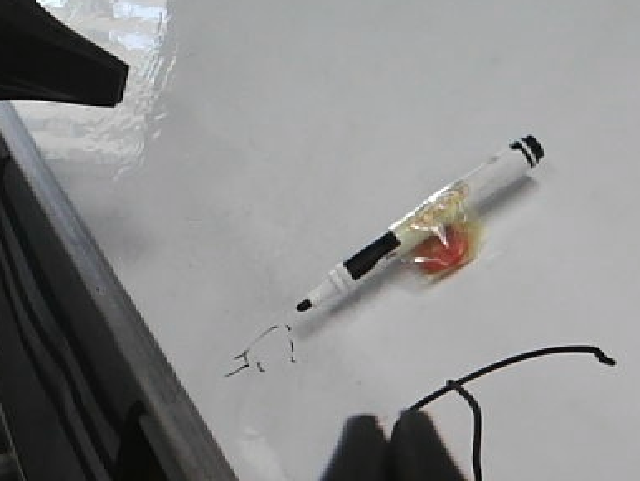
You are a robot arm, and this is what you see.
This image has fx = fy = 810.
Input: the camera and the marker at column 421, row 228 more than 6 inches apart?
Output: Yes.
Input: How far does the marker at column 421, row 228 sit from the spot at pixel column 408, row 324 in inches? No need to be exact. Leave out the unit.
Output: 2
Input: the camera and the spot at pixel column 408, row 324 less than 9 inches apart?
Output: No.
Input: quick check: the spot at pixel column 363, row 428 or the spot at pixel column 446, row 272 closer to cam?
Output: spot at pixel column 363, row 428
Input: Say whether the spot at pixel column 637, row 229 is located less than 5.7 inches from the camera that shot this.
Output: No.
